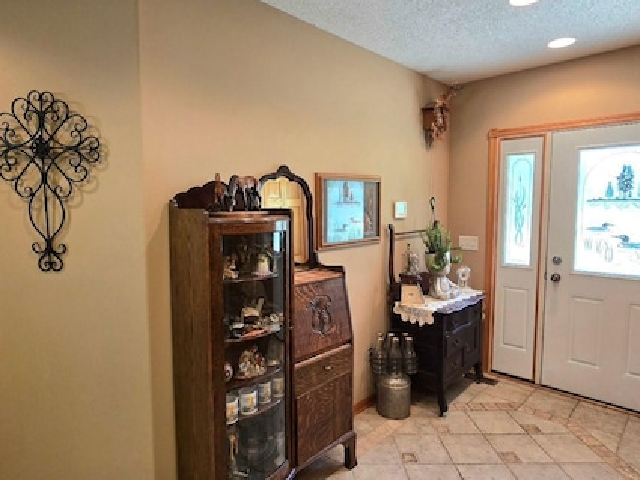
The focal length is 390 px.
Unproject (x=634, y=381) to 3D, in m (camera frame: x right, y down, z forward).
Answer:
(2.23, 1.00, 2.96)

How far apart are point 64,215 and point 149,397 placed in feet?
2.98

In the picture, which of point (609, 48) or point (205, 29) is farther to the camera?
point (609, 48)

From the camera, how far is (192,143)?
187cm

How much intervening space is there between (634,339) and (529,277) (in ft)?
2.53

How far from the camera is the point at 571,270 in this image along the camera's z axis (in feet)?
10.4

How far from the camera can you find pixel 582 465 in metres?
2.40

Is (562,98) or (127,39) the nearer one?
(127,39)

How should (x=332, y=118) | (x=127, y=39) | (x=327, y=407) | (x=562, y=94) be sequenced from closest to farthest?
(x=127, y=39) < (x=327, y=407) < (x=332, y=118) < (x=562, y=94)

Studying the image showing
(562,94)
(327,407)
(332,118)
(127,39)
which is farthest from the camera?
(562,94)

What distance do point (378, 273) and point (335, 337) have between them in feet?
3.03

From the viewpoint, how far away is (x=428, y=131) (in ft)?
11.2

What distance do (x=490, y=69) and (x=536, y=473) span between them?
2872 millimetres

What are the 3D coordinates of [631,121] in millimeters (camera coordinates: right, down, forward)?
(2151, -832, 2846)

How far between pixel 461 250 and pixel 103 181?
120 inches

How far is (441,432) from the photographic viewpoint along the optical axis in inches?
106

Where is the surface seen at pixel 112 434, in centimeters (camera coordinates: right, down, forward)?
(-97, 90, 179)

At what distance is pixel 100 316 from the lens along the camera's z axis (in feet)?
5.69

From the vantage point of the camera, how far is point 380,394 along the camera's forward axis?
2905 millimetres

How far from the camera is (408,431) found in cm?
273

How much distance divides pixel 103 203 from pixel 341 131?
1589 mm

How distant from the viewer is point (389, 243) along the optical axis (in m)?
3.12

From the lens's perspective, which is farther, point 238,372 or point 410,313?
point 410,313
